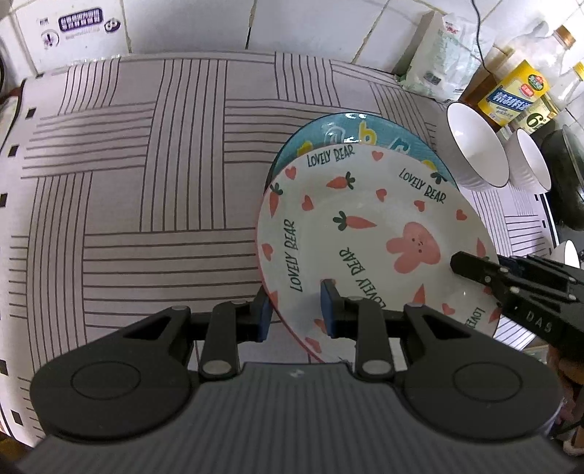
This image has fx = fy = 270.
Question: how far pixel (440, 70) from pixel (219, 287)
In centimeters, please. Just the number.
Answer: 36.6

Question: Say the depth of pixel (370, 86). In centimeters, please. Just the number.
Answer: 31.7

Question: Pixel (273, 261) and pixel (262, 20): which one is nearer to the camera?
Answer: pixel (273, 261)

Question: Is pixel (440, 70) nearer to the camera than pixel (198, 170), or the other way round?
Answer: pixel (198, 170)

